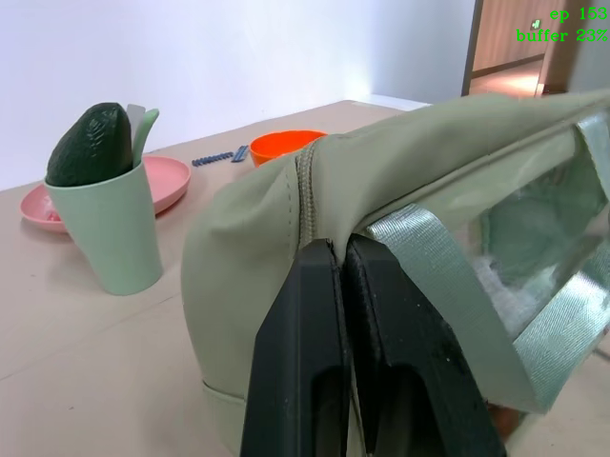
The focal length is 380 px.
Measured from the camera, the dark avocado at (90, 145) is 10 inches away.
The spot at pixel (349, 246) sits 4 inches from the camera.
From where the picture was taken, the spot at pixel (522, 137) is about 5 inches away.
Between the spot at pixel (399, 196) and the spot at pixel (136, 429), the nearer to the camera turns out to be the spot at pixel (399, 196).
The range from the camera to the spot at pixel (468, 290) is 4 inches.
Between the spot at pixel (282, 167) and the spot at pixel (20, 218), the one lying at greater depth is the spot at pixel (20, 218).
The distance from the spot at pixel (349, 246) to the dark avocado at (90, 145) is 10 inches.
